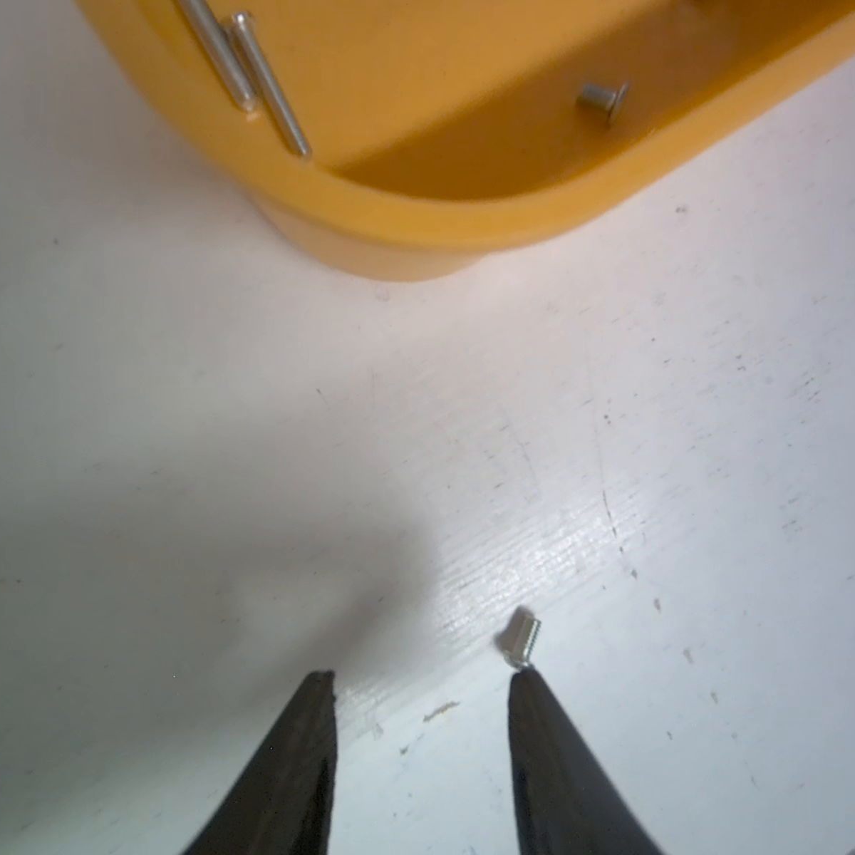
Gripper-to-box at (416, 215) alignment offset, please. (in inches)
left by 0.1; up by 3.2

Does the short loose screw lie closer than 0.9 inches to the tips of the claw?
No

